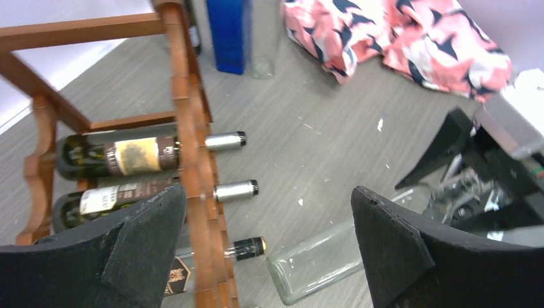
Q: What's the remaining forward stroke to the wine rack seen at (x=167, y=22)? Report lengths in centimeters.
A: 21.4cm
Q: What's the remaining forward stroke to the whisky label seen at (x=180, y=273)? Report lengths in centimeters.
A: 3.5cm
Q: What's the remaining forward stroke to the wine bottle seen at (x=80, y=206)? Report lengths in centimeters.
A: 10.5cm
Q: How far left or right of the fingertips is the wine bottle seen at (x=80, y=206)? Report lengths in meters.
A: left by 0.259m
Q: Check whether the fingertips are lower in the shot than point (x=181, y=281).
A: no
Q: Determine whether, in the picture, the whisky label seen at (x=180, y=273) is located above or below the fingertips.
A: below
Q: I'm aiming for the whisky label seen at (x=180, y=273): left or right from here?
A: left
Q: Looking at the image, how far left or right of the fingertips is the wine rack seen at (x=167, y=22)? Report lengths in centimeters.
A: left by 10.8cm
